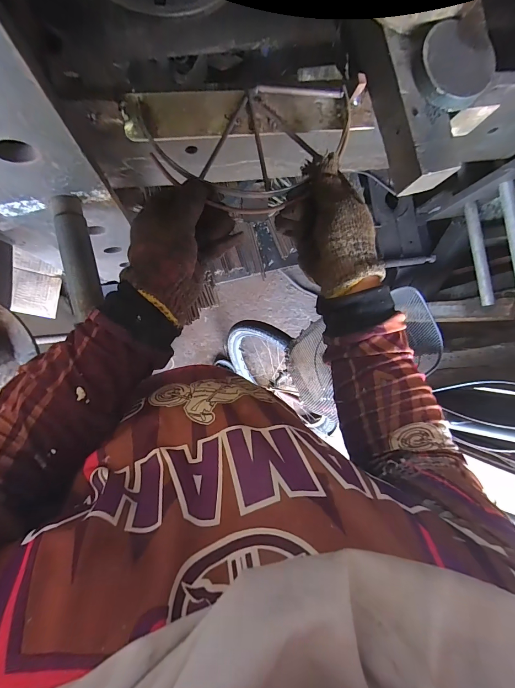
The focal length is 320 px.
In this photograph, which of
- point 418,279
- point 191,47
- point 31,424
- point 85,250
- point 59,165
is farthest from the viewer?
point 418,279

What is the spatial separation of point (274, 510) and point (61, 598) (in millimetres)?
115

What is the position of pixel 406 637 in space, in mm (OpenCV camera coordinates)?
(55, 109, 118)

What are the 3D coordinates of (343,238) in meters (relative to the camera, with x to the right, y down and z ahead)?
(0.087, -0.106, 0.319)

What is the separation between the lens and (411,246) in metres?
0.982

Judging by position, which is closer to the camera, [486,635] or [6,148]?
[486,635]

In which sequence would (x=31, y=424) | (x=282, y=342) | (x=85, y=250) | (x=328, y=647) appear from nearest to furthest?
1. (x=328, y=647)
2. (x=31, y=424)
3. (x=85, y=250)
4. (x=282, y=342)

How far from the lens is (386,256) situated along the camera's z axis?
97.8cm

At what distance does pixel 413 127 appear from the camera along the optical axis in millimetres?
332

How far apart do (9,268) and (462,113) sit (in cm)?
71.8

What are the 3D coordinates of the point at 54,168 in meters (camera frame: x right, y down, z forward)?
(-0.196, -0.169, 0.306)

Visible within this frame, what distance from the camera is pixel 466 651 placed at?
12.1 cm

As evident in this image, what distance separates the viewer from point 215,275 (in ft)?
2.853

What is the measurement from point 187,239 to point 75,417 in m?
0.185

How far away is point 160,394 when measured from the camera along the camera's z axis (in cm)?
31.5

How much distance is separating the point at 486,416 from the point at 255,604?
3.179 ft

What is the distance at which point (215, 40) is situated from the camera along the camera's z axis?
1.645 ft

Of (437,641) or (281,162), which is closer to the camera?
(437,641)

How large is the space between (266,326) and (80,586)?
2.730 ft

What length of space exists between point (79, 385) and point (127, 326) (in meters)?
0.062

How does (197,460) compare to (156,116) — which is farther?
(156,116)

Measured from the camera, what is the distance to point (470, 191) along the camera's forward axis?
694mm

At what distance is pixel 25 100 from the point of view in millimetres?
225
